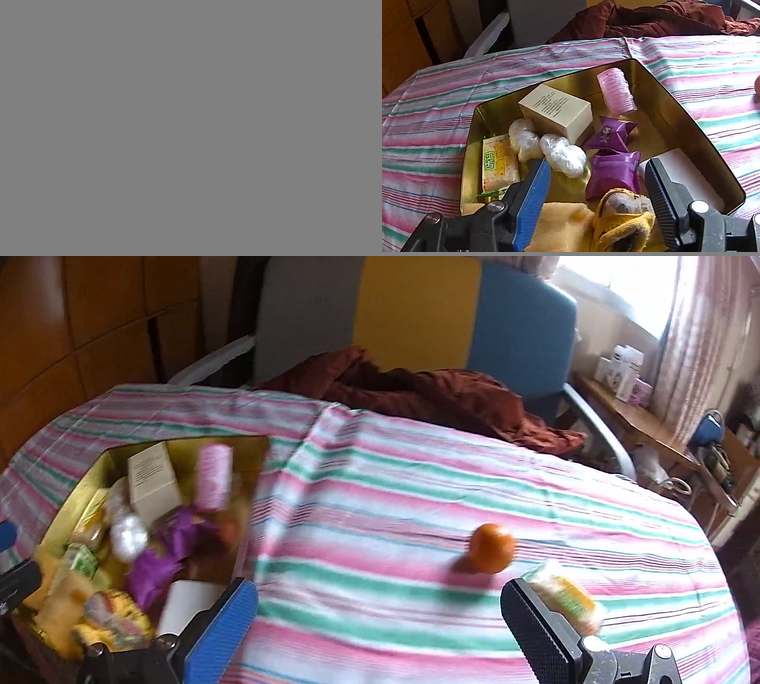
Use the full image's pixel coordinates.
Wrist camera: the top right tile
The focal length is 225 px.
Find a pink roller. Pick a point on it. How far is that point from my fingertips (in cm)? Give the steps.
Where the fingertips would meet: at (596, 161), depth ≈ 13.1 cm
Pink roller: at (616, 91), depth ≈ 30.5 cm
Ahead = object depth − fingertip depth = 30.5 − 13.1 = 17.4 cm
Right of the fingertips ≈ 2.7 cm
Down from the fingertips ≈ -5.1 cm
Straight-line distance = √(ahead² + right² + down²) = √(17.4² + 2.7² + (-5.1)²) = 18.3 cm
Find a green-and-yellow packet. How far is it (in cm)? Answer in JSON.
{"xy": [498, 165], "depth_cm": 26.9}
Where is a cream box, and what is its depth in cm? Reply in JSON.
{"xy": [558, 109], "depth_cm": 29.3}
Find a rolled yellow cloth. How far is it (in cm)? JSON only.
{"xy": [624, 227], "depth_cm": 15.3}
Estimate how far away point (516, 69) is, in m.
0.492
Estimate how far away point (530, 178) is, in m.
0.100
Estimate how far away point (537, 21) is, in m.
1.003
